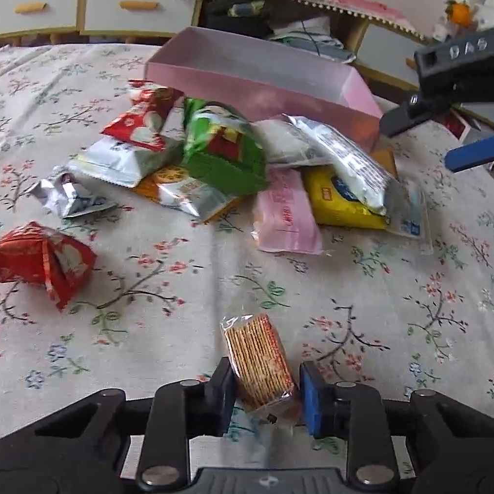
<question>the small orange snack near column 258, row 359, width
I need it in inches. Number only.</question>
<answer>0.8</answer>
<question>Give me the longest visible dimension of the small orange snack near column 258, row 359. I need it in inches. Number only.</question>
<answer>1.4</answer>
<question>Camera-wise, the small orange snack near column 258, row 359 or the flowery cloth near column 480, row 322, which is closer?</question>
<answer>small orange snack</answer>
<question>Estimate, in the real 3D scene, the distance from the flowery cloth near column 480, row 322 to the red snack packet near column 38, row 255. I need it in inches. Number only.</question>
<answer>11.5</answer>
<question>How far away from the viewer does the red snack packet near column 38, row 255 sit in inches? Number only.</question>
<answer>6.0</answer>
